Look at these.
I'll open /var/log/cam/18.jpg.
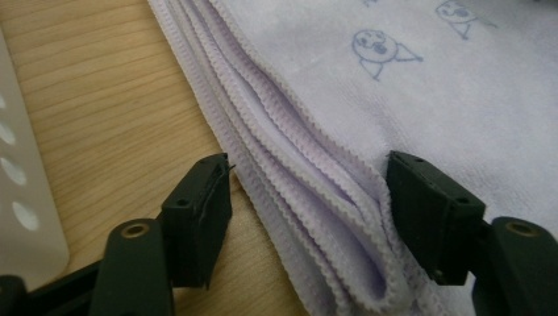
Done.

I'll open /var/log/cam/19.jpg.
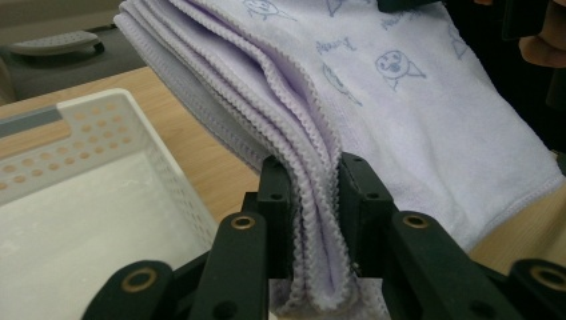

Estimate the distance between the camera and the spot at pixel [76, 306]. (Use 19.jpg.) 236 mm
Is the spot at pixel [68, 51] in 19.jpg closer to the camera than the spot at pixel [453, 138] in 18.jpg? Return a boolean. false
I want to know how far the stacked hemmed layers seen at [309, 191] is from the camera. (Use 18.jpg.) 85 mm
